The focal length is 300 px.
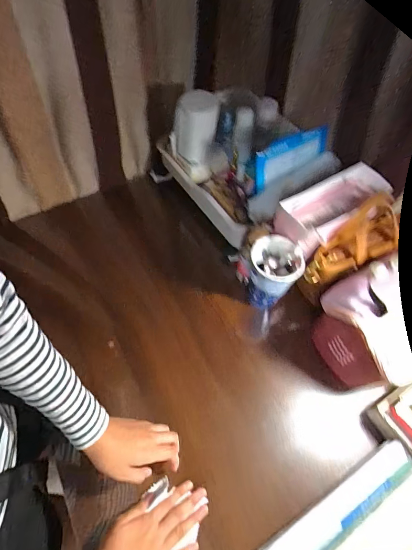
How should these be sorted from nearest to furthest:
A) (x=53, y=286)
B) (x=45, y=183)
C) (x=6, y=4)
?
(x=6, y=4) < (x=45, y=183) < (x=53, y=286)

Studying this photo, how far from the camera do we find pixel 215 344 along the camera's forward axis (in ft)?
2.082

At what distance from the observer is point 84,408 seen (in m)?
0.411

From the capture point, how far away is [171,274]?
0.935 metres

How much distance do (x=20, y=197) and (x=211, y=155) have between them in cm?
49.0

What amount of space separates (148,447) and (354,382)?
359 mm

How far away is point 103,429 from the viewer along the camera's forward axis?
42.3 cm

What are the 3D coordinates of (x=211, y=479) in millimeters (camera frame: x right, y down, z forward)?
(10, 363, 537)

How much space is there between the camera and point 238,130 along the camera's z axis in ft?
2.136

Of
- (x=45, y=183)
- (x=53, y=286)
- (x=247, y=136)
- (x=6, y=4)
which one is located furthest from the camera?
(x=53, y=286)

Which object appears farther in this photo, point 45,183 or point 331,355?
point 45,183

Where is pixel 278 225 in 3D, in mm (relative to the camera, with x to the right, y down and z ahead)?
(128, -88, 533)

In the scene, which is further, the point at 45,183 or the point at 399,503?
the point at 45,183

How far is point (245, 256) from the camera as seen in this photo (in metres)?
0.579

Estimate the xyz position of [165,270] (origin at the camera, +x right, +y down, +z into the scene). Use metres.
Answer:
(-0.127, -0.016, 0.941)

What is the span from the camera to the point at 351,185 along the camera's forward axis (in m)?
0.534

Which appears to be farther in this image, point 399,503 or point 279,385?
point 279,385

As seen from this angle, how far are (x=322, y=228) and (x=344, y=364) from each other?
0.235 m

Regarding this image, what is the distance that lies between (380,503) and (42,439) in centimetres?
54.8

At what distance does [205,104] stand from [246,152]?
0.142 metres

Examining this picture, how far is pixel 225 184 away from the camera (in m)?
0.730

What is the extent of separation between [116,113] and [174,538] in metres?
0.913

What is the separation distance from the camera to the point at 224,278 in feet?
2.817
